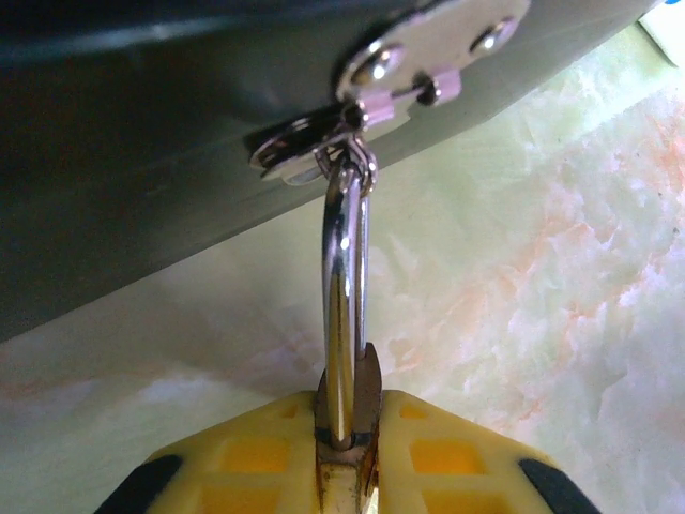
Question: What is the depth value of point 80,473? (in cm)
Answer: about 8.1 centimeters

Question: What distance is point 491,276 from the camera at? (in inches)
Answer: about 5.6 inches

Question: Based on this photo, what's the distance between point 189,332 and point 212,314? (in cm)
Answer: about 0.6 centimeters

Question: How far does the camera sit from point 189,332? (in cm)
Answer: about 9.6 centimeters

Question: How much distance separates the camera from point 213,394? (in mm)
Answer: about 95 millimeters

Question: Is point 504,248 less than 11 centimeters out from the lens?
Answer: no

